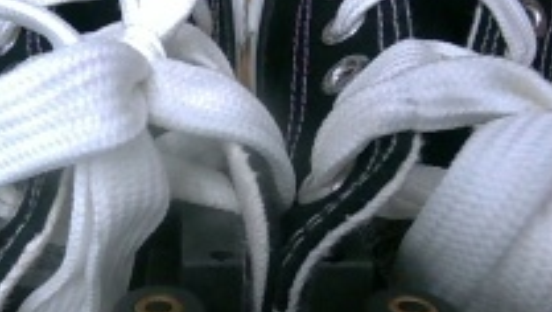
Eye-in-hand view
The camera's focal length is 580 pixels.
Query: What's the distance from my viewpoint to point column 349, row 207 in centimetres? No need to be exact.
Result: I'd say 9cm.
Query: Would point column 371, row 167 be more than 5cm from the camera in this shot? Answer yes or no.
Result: Yes
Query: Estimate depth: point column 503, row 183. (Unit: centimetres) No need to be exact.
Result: Estimated at 9cm.
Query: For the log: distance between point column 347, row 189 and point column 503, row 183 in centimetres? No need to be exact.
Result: About 2cm, straight-line.
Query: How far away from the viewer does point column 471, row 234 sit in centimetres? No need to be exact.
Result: It's about 9cm away.
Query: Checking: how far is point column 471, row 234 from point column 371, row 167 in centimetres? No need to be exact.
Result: Estimated: 2cm.
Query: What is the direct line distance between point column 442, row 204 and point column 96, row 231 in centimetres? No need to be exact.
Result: About 5cm, straight-line.
